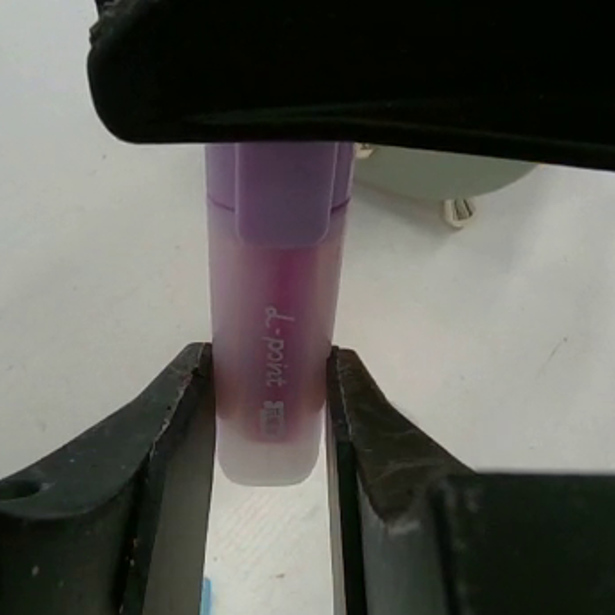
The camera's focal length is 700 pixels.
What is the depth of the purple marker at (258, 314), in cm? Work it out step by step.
Actual size ≈ 2.3 cm
Edges: (211, 314), (334, 314)
Apparent size = 334 − 211 = 123 px
Distance from the camera = focal length × actual size / apparent size = 700 × 2.3 / 123 = 13.1 cm
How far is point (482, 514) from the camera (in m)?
0.035
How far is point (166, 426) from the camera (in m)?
0.098
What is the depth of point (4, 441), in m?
0.371
